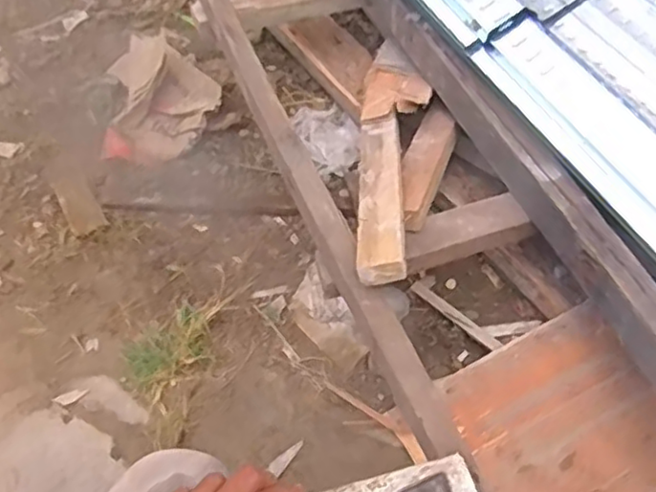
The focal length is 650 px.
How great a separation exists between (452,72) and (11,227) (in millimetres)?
801

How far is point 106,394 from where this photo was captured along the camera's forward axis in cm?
101.4

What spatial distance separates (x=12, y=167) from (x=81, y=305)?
0.350 metres

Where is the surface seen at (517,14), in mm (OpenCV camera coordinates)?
(287, -337, 987)

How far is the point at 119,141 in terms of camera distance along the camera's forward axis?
4.245ft

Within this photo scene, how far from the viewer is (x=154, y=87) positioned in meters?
1.345

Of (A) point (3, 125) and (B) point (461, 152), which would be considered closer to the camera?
(B) point (461, 152)

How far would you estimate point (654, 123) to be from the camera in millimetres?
882

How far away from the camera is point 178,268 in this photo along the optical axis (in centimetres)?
114.2

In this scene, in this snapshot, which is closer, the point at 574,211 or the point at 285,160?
the point at 574,211

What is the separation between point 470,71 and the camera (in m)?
1.007

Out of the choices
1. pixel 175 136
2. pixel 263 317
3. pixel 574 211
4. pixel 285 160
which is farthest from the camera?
pixel 175 136

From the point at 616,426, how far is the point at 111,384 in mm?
759

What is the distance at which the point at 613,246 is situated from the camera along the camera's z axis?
81.1 centimetres

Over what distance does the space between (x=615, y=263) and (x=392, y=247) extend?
290 millimetres

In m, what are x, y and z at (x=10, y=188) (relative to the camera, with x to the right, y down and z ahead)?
(-0.568, -0.095, 1.259)

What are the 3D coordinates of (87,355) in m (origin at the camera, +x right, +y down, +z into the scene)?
(-0.377, 0.180, 1.055)

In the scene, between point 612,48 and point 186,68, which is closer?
point 612,48

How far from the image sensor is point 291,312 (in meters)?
1.079

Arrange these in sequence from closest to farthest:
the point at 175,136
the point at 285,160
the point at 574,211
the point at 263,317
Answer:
the point at 574,211 → the point at 285,160 → the point at 263,317 → the point at 175,136

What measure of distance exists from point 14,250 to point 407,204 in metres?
0.704

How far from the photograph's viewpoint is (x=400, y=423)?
3.069ft

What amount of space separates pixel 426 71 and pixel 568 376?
548mm
